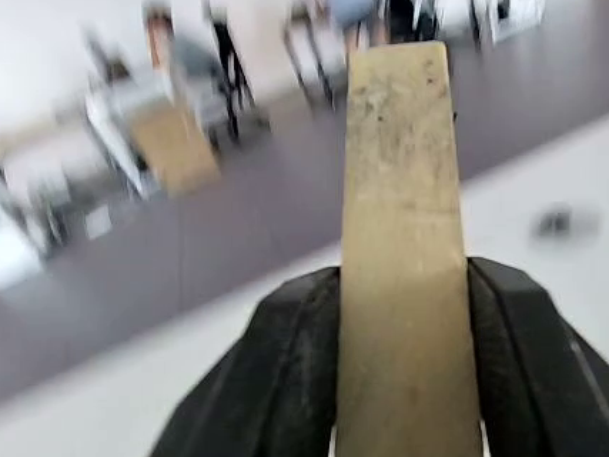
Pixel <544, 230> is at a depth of 34.7 centimeters.
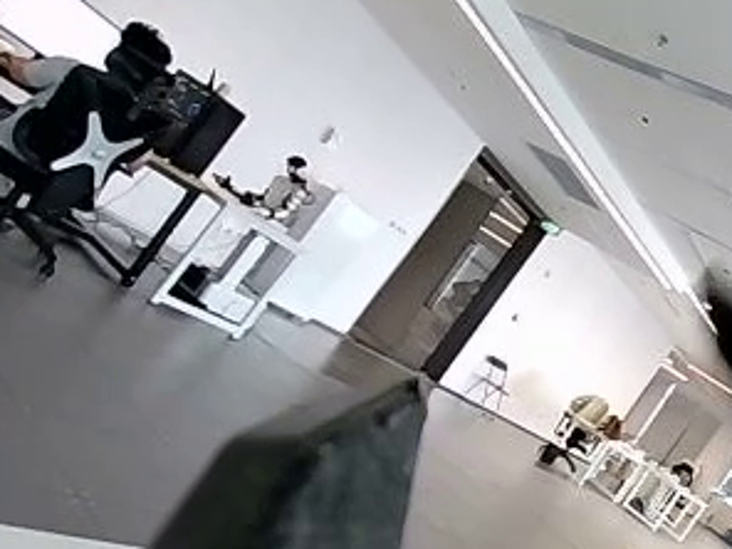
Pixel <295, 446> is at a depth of 7.2 centimeters.
